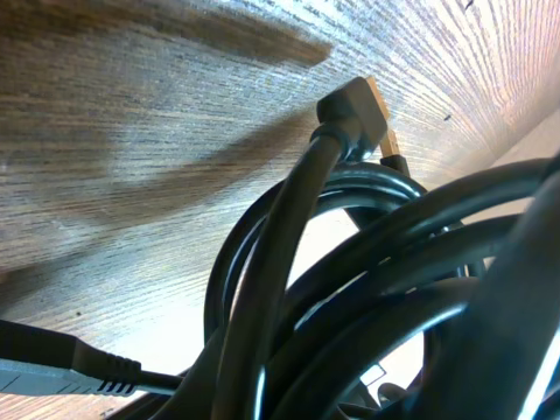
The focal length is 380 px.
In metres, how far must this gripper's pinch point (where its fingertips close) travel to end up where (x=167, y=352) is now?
0.173

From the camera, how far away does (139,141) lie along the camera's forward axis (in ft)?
0.245

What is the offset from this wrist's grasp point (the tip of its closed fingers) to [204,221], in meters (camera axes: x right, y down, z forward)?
(-0.018, -0.030, 0.029)

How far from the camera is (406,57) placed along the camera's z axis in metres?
0.127

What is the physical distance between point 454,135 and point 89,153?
278 mm

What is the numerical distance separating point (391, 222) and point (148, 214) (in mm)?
60

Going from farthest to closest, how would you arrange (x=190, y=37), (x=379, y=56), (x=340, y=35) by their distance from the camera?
(x=379, y=56) > (x=340, y=35) > (x=190, y=37)

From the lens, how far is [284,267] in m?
0.068

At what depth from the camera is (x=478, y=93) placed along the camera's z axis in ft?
0.774

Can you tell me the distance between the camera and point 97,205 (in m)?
0.082

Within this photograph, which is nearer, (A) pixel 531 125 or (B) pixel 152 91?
(B) pixel 152 91

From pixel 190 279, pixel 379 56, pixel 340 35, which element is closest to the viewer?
pixel 340 35

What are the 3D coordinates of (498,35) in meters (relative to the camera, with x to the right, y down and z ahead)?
(0.096, -0.077, 0.171)

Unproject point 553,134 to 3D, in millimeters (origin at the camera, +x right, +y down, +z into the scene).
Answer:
(539, -149, 776)

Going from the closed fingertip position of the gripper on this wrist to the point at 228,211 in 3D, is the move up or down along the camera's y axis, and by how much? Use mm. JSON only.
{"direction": "up", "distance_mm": 33}

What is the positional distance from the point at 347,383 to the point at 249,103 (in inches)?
2.49

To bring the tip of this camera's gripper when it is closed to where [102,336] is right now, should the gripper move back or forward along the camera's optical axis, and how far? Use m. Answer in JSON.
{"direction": "forward", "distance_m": 0.050}

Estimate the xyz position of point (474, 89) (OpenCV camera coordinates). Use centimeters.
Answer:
(10.8, -6.7, 21.7)

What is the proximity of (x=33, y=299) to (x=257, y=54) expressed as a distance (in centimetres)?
8.2

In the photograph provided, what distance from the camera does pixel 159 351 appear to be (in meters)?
0.224

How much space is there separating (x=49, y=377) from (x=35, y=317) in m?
0.018

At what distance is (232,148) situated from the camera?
100 millimetres

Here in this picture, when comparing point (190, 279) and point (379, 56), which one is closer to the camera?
point (379, 56)

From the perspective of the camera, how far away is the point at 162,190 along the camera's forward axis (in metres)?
0.093

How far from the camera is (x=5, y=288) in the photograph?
8.2 cm
